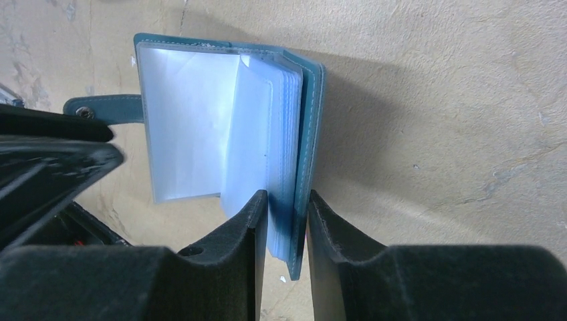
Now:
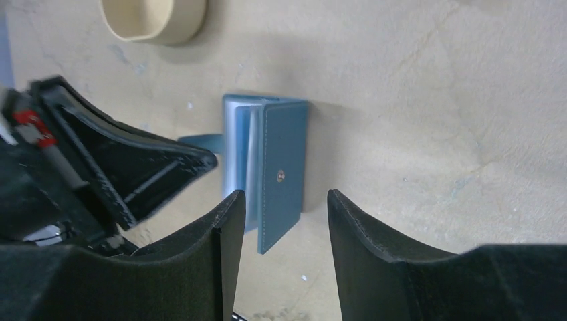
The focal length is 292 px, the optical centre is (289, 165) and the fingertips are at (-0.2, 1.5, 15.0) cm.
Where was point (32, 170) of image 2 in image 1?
out of view
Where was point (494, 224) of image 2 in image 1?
[552, 238]
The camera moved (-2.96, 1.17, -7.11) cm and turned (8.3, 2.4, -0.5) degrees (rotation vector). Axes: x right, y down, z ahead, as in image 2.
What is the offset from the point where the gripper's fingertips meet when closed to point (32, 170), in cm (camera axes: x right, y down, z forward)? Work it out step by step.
Match in image 1: out of view, so can't triangulate
Depth by eye ≈ 14.8 cm
Right of the camera ≈ -13.2 cm
Down from the camera ≈ 0.3 cm
From the fingertips = (right, down, depth) - fingertips = (-13.2, 0.3, 14.8) - (-0.2, 1.5, 15.0) = (-13.0, -1.2, -0.2) cm
Between the fingers? no
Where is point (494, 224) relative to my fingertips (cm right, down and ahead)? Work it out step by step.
Match in image 1: (552, 238)
Lens distortion: small
Without the rotation = (552, 238) rotated by (-8.3, -2.4, 0.5) degrees = (542, 284)
Shift in y = 284 - 224 = 60 px
Pixels from centre = 284 - 165 = 119 px
Depth = (focal length * move down - pixels from centre * move ahead) / shift = (292 * 1.17 - 119 * (-7.11)) / 60 = (341.64 - (-846.09)) / 60 = 1187.73 / 60 = 19.8 cm
Right of the camera ≈ 14.2 cm
Down from the camera ≈ 4.1 cm
From the fingertips = (right, down, depth) - fingertips = (14.2, 4.1, 19.8) - (-0.2, 1.5, 15.0) = (14.4, 2.6, 4.8) cm
Between the fingers? no
